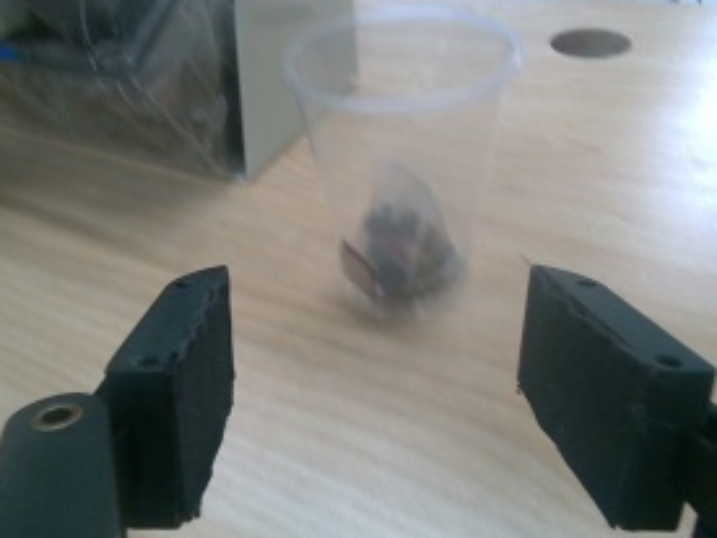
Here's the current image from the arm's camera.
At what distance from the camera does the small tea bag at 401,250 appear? 19.0 cm
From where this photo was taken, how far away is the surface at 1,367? 21.2 cm
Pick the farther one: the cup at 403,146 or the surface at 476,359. the surface at 476,359
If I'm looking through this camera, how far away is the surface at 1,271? 25.6 cm
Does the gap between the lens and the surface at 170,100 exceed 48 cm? no
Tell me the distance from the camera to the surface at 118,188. 30.0 cm
